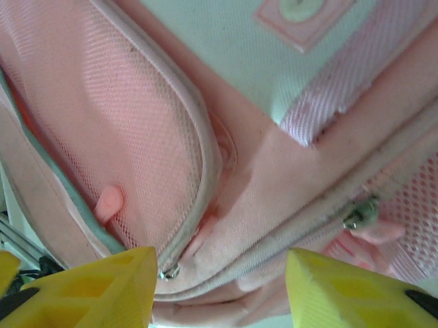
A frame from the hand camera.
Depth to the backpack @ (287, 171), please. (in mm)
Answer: Somewhere near 96 mm.
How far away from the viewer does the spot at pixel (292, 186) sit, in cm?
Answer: I'd estimate 9.7 cm.
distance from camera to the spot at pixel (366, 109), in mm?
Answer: It's 80 mm away.
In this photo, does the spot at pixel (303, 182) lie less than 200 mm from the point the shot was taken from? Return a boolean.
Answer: True
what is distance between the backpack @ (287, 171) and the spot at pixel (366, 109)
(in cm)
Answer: 3.2 cm
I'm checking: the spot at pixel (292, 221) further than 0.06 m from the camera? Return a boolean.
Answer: True
